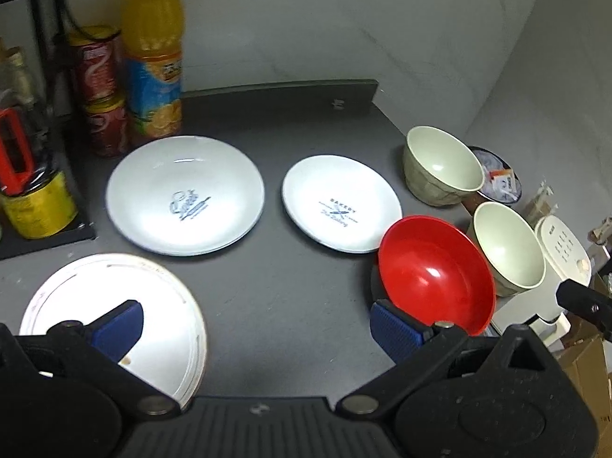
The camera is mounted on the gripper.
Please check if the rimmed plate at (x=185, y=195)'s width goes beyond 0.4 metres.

no

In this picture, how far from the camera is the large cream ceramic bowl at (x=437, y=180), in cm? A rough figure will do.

47 centimetres

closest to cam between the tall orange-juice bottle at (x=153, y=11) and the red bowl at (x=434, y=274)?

the tall orange-juice bottle

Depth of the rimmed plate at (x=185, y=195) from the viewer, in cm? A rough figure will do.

46 centimetres

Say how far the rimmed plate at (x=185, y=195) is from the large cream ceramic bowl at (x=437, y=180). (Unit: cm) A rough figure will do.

36 centimetres

